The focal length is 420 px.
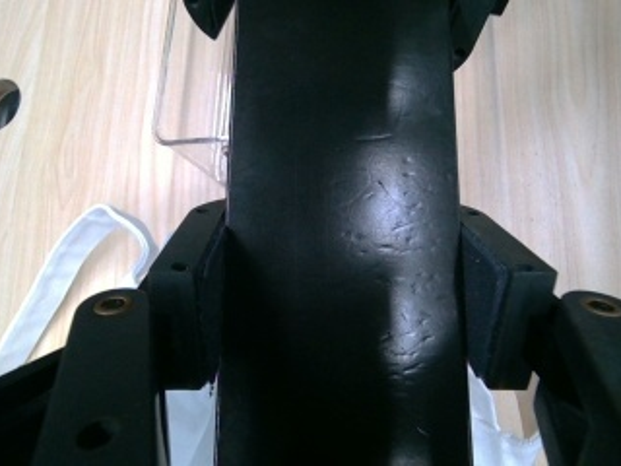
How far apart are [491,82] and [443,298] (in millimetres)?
234

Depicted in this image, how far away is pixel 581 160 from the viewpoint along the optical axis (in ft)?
0.824

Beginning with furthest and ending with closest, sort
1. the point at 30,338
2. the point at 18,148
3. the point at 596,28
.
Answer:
the point at 18,148, the point at 30,338, the point at 596,28

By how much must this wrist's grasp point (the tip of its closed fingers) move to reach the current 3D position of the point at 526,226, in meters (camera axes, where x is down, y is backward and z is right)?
(-0.006, -0.139, 0.120)

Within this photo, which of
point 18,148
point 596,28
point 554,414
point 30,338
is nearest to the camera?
point 554,414

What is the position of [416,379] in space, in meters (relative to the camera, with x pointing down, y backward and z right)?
(0.029, -0.084, 0.021)

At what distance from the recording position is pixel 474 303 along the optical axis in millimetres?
83

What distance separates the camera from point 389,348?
3.32 inches

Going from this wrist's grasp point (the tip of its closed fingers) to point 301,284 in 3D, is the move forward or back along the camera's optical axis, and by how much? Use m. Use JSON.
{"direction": "back", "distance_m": 0.026}

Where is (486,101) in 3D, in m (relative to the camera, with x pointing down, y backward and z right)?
(-0.084, -0.270, 0.113)

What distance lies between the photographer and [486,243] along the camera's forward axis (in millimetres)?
81

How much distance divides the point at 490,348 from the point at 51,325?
325 mm

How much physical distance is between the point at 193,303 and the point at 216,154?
0.247 m

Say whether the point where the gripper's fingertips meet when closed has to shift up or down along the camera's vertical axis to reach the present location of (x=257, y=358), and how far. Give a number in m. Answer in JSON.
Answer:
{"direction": "down", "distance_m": 0.023}

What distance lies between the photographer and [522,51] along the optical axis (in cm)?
27.1

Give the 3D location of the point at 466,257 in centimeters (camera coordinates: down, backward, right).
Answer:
(0.5, -8.6, 3.2)

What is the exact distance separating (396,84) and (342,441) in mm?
74

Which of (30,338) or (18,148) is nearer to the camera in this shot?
(30,338)

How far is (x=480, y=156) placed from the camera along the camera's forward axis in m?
0.264

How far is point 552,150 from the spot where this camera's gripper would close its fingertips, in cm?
20.6

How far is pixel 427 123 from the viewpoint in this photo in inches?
3.49

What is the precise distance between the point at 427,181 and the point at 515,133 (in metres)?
0.210

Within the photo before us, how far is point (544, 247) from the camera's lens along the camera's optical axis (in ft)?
0.808

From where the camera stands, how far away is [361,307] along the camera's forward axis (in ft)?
0.279

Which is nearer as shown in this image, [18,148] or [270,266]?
[270,266]

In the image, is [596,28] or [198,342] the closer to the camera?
[198,342]
